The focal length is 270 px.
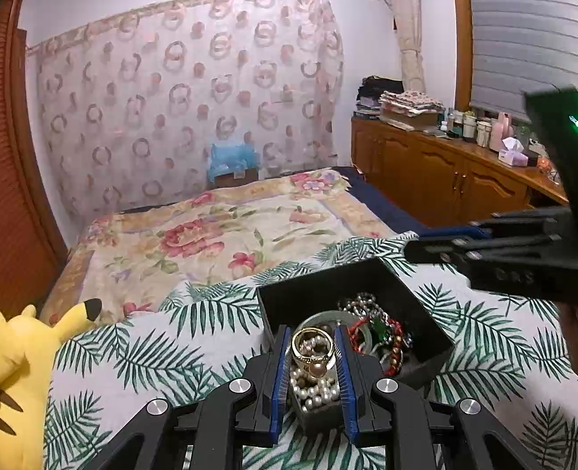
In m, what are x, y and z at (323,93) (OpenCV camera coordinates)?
(0.241, -1.089, 1.885)

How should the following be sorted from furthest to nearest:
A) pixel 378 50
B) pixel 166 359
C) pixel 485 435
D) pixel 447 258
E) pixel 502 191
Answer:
pixel 378 50 > pixel 502 191 > pixel 166 359 > pixel 447 258 > pixel 485 435

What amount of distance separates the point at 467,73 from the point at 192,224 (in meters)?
1.933

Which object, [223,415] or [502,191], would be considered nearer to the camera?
[223,415]

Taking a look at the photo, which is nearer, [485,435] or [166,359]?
[485,435]

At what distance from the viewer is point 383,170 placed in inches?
73.73

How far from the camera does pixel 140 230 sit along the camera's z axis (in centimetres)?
111.6

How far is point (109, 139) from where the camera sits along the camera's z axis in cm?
154.9

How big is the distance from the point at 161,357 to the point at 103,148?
1935 millimetres

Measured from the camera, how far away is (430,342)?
0.197 metres

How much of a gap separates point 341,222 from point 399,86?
1463 millimetres

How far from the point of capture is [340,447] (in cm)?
16.0

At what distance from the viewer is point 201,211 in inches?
47.10

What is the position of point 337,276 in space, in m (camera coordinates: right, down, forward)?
(0.048, 0.041, 0.264)

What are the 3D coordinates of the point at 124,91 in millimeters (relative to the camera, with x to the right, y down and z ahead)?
(-1138, -1012, 1442)

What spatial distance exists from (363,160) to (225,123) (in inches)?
43.44

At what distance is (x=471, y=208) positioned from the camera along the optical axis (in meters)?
1.188

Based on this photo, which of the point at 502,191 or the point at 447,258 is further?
the point at 502,191

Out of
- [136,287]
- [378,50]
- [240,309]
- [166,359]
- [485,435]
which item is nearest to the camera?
[485,435]

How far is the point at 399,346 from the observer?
8.16 inches

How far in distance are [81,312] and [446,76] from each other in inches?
90.41

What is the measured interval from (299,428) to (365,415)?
0.503ft

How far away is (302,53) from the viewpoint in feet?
5.579
